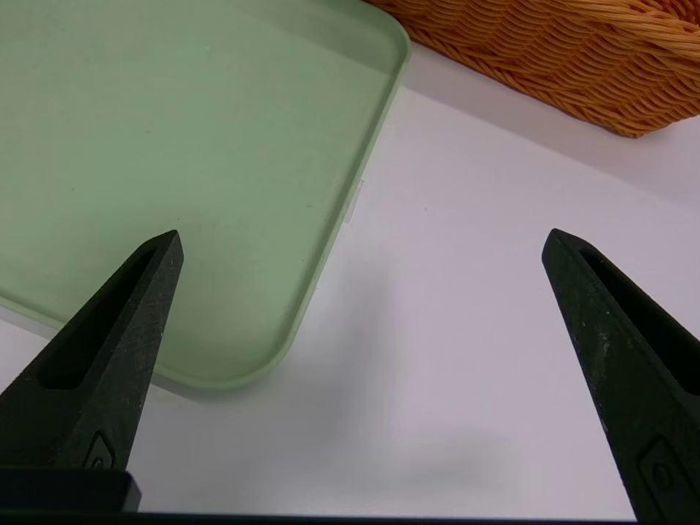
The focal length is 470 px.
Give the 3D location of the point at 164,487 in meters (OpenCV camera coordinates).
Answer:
(-0.072, 0.087, 0.177)

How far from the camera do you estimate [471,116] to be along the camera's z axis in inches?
12.32

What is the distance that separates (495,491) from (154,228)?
0.644 feet

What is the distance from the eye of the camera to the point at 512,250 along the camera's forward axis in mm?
272

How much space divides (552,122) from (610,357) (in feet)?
0.91

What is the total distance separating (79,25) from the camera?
0.27 meters

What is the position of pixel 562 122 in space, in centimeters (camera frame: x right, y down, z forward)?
(14.4, -9.5, 33.2)

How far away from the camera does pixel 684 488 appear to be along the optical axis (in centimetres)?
6.9

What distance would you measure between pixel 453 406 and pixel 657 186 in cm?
22.0

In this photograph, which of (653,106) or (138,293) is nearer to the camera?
(138,293)

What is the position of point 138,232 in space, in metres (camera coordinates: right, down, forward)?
(-0.101, -0.014, 0.220)

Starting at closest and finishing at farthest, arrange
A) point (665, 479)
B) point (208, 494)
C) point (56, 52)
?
point (665, 479), point (208, 494), point (56, 52)

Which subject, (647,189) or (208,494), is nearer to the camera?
(208,494)

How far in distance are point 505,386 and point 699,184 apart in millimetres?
224

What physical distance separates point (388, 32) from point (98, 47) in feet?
0.59

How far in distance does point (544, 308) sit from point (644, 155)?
0.16 m

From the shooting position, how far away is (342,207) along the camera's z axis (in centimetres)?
25.3

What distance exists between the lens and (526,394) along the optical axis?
9.20 inches

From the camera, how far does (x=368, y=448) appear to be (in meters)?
0.20

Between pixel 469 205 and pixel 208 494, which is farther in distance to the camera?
pixel 469 205

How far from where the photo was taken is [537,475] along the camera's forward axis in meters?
0.22

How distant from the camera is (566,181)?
0.31 metres

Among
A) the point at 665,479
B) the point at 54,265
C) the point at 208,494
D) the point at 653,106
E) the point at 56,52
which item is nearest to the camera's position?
the point at 665,479
